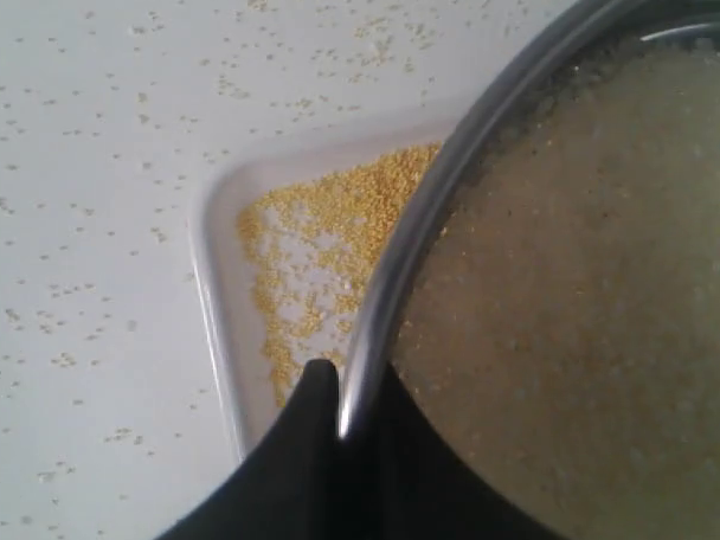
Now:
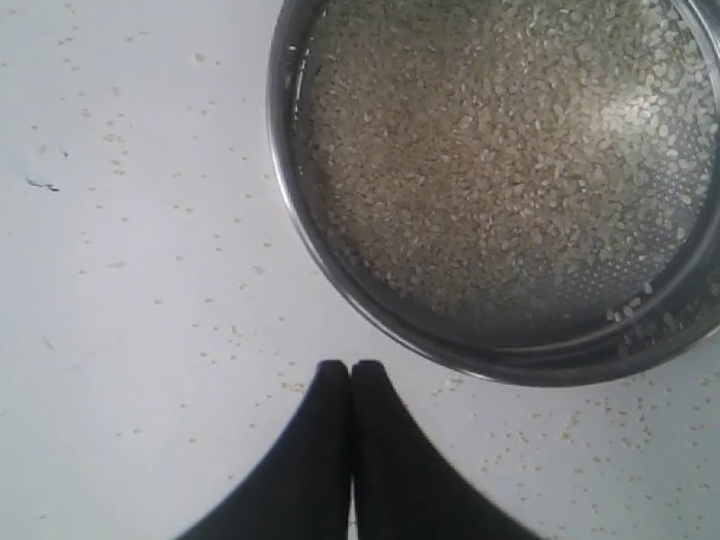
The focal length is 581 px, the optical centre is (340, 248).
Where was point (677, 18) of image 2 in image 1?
out of view
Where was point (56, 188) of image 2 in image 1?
out of view
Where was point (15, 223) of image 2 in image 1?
out of view
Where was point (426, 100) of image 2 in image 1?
out of view
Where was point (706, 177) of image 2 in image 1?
out of view
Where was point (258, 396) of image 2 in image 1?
out of view
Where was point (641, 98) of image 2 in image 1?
out of view
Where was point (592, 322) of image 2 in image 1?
out of view
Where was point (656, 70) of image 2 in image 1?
out of view
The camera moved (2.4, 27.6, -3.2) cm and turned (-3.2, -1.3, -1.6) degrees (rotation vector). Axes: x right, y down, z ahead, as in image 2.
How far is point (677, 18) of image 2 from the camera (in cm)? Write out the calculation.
Match in image 1: out of view, so can't triangulate
Estimated depth: about 25.7 cm
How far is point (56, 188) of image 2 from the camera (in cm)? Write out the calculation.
Match in image 1: out of view, so can't triangulate
Estimated depth: about 25.5 cm
